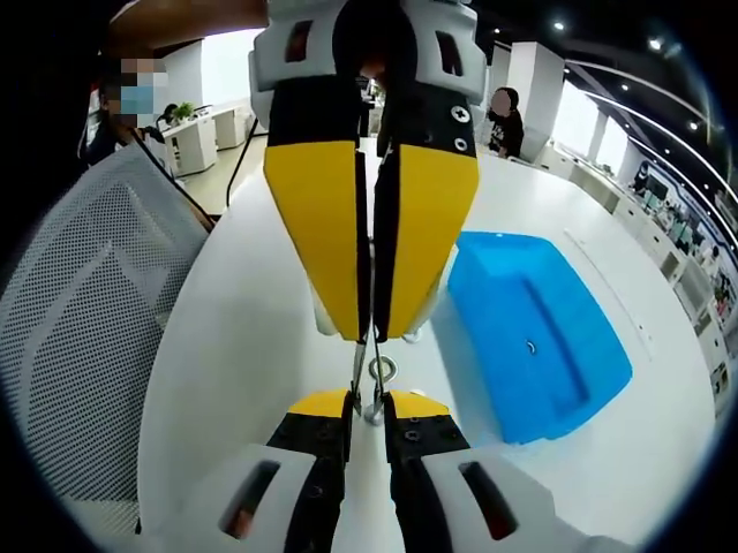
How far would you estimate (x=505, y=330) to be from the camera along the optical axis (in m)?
0.132

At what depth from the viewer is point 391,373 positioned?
0.154m

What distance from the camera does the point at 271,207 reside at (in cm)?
29.5

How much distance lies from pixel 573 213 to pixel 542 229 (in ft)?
0.806

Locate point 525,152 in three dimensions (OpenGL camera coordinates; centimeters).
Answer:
(137.6, 115.8, -163.8)

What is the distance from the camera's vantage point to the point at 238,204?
300 millimetres

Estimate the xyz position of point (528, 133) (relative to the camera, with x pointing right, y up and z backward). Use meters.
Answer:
(1.399, 1.325, -1.531)

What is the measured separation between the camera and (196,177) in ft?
7.344

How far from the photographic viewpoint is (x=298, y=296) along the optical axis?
19.5 cm

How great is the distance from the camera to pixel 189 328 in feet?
0.519

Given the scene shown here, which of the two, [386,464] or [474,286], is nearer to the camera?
[386,464]

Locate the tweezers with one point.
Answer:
(359,358)

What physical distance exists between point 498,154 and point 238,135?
3733 millimetres

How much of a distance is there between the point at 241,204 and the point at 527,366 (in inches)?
14.48

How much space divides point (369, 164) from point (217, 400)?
452mm

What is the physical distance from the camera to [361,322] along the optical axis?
0.059m

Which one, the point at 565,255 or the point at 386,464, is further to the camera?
the point at 565,255

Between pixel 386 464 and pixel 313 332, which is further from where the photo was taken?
pixel 313 332
